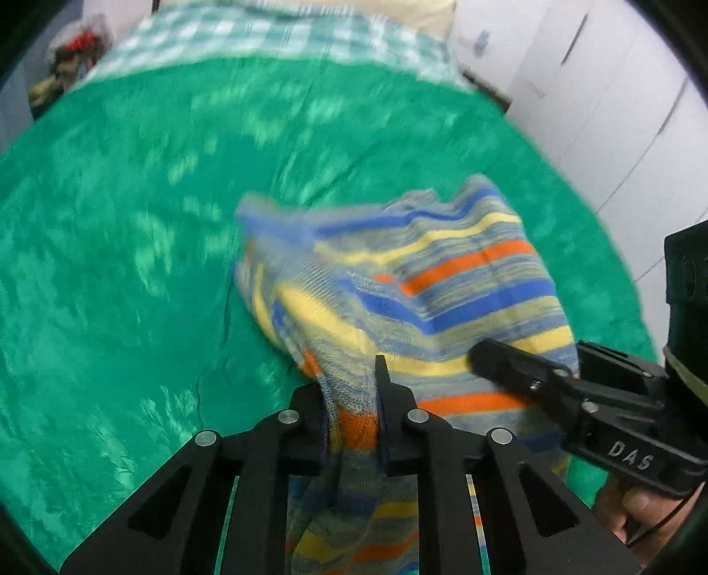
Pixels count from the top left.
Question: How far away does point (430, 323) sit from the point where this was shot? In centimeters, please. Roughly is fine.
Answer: 14 centimeters

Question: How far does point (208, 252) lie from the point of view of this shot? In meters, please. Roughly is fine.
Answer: 0.17 meters

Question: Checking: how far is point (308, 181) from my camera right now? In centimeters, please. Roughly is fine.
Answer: 23 centimeters

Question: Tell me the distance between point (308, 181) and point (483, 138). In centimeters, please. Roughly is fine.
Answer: 40 centimeters

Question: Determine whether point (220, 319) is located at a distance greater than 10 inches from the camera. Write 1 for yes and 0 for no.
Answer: 0

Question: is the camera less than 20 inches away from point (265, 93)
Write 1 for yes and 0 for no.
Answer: 1

